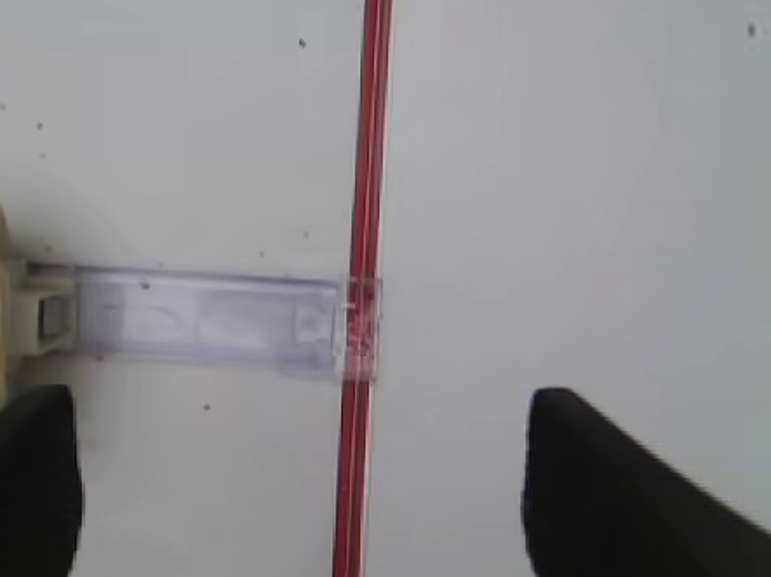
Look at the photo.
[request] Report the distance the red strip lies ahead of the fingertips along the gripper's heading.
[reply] 160 mm
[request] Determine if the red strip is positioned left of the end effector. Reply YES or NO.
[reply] NO
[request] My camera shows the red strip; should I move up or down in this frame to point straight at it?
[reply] down
